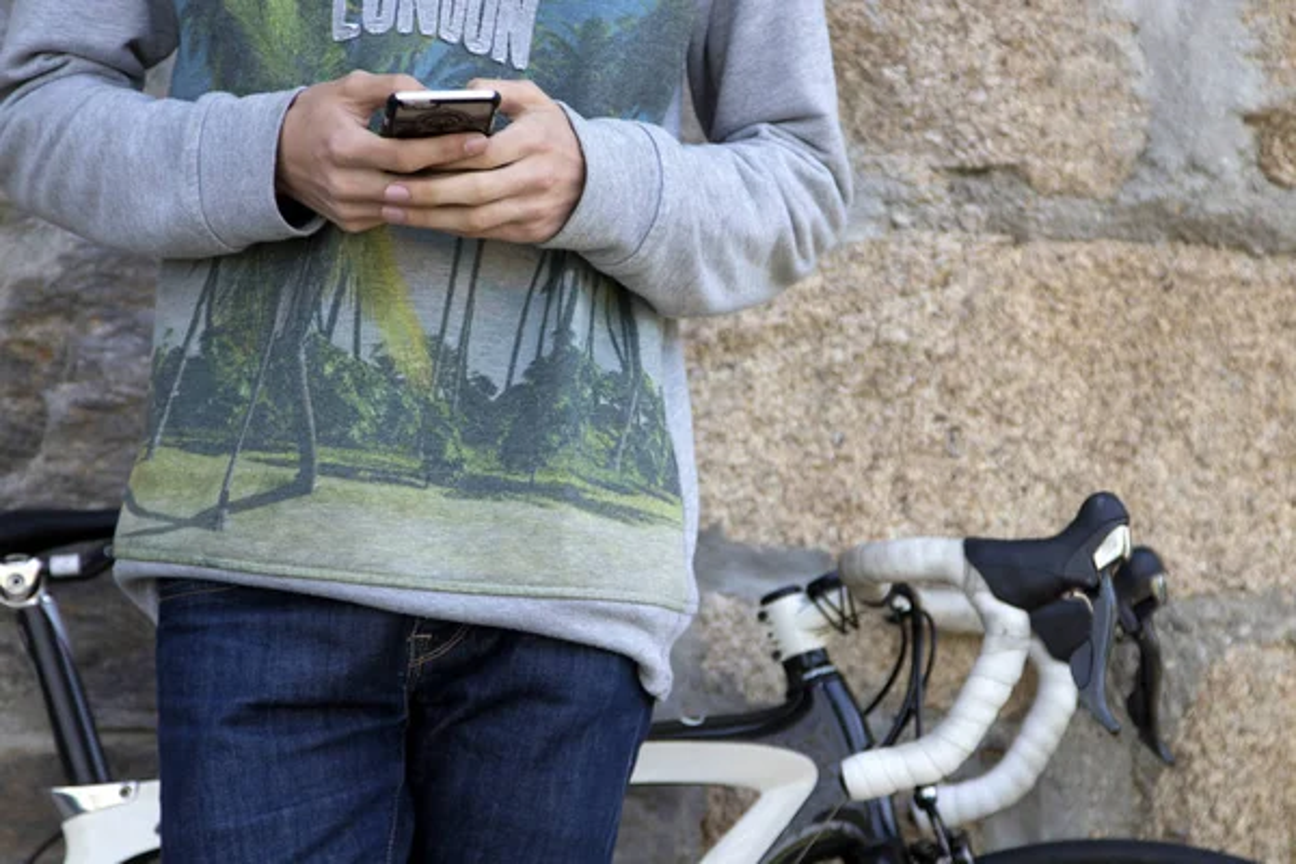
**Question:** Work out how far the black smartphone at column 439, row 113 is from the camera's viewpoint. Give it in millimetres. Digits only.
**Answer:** 1223

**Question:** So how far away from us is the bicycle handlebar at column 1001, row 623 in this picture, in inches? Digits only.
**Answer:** 63.1

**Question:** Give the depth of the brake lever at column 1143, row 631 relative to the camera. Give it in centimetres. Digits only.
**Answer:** 168.2

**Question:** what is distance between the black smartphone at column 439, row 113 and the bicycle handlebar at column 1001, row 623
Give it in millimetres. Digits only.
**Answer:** 589

